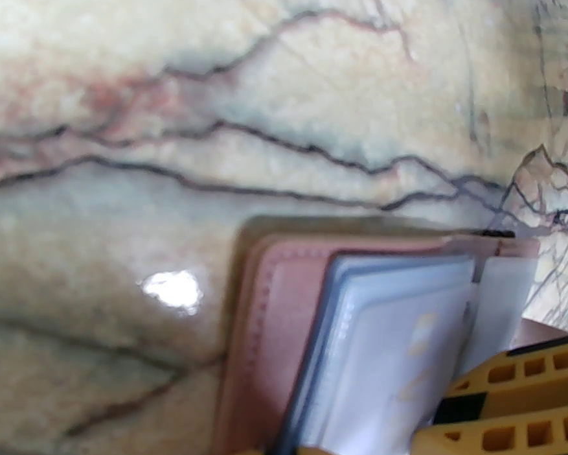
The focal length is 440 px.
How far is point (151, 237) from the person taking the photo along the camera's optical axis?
0.062 meters

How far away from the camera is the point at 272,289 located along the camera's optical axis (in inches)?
2.89

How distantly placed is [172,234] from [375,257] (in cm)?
4.1

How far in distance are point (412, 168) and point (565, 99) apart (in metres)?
0.155

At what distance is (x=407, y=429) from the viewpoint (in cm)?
11.7

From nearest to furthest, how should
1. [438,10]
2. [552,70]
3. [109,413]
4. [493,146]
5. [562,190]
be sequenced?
[109,413] < [438,10] < [493,146] < [552,70] < [562,190]

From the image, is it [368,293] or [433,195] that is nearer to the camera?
[368,293]

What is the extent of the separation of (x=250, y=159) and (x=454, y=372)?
0.104m

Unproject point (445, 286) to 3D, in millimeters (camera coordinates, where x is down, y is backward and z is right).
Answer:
(15, -104, 41)

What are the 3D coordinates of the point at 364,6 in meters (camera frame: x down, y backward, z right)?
(-0.044, -0.077, 0.016)

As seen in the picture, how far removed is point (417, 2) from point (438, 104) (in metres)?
0.027

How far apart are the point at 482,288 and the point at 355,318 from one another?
0.066m

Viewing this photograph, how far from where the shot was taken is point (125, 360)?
64 millimetres

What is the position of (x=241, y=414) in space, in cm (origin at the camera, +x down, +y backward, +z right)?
(3.6, -7.8, -0.8)

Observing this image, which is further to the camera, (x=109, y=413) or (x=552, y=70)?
(x=552, y=70)

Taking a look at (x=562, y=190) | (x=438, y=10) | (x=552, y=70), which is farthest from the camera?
(x=562, y=190)

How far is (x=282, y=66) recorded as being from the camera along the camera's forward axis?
0.069 m

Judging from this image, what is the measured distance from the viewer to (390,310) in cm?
9.1

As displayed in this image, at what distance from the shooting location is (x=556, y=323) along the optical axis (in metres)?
0.314

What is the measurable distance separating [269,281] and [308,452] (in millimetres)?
39

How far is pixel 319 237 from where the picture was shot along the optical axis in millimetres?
80

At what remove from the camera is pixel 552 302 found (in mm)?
270
